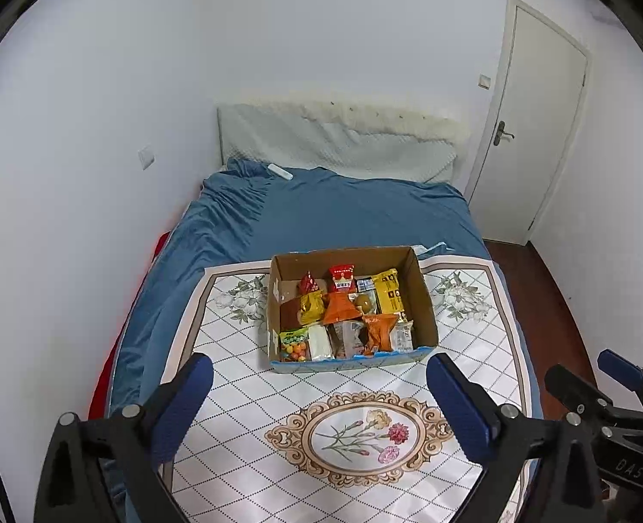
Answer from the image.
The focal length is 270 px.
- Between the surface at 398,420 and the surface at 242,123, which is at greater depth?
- The surface at 242,123
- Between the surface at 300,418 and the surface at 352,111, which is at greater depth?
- The surface at 352,111
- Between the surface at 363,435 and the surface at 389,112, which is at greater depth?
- The surface at 389,112
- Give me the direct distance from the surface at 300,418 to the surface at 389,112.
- 143.4 centimetres
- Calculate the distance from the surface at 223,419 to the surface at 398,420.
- 34.5 centimetres
